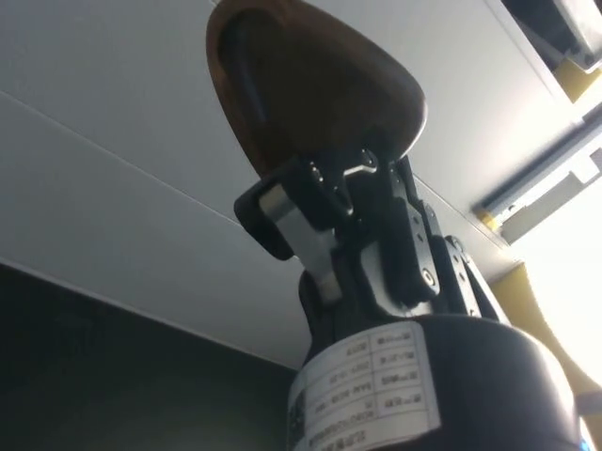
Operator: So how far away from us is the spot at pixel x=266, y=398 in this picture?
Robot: Approximately 2005 millimetres.
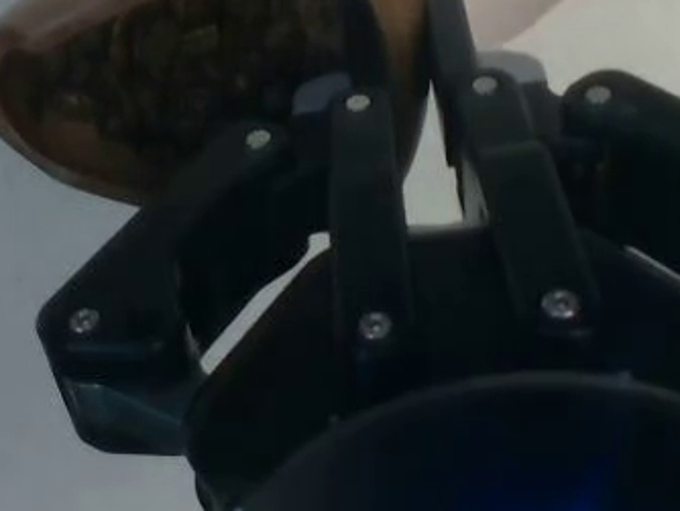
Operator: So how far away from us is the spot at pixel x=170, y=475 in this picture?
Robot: Approximately 524 millimetres.
